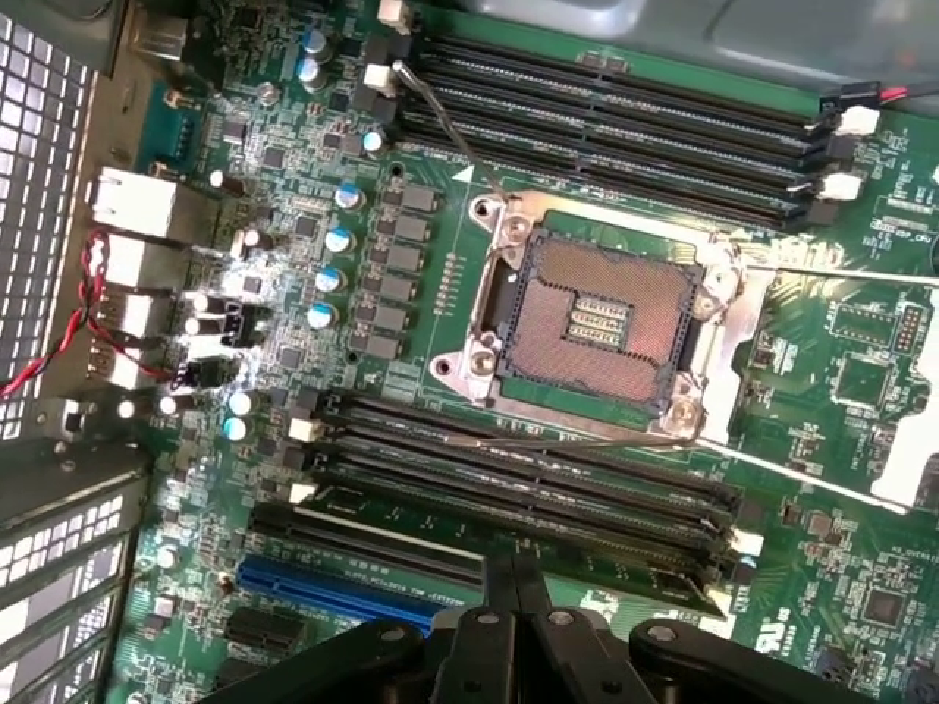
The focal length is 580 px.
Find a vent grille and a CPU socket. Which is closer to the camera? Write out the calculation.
Vent grille: at (44, 87), depth ≈ 15.1 cm
CPU socket: at (584, 319), depth ≈ 19.8 cm
Depths: 15.1 < 19.8
Answer: vent grille
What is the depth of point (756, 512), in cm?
18.2
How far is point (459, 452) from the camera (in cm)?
20.0
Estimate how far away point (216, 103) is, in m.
0.201
